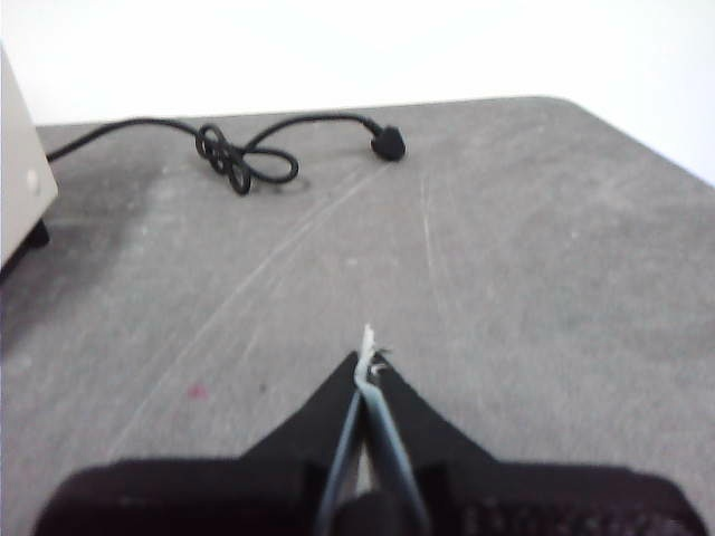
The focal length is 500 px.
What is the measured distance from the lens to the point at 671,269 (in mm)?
378

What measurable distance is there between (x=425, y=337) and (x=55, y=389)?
217 mm

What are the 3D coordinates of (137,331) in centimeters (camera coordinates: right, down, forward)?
(-14.8, 4.2, 32.8)

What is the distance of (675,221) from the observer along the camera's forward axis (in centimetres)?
43.9

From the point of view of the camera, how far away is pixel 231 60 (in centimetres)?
67.5

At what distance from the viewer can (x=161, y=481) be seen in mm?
54

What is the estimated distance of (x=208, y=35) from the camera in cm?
65.5

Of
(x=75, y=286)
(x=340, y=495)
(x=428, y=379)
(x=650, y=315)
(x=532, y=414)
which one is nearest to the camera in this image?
(x=340, y=495)

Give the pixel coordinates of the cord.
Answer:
(251,156)

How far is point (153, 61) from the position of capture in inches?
26.19

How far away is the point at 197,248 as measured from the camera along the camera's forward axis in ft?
1.355

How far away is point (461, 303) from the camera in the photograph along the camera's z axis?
1.142 ft

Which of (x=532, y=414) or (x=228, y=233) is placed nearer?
(x=532, y=414)

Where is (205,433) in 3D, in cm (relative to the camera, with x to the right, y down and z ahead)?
(-8.3, 8.6, 26.1)

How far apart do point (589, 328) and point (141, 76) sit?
0.635 metres

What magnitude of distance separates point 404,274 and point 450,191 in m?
0.153

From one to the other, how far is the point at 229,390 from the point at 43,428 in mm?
95

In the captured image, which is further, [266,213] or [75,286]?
[266,213]
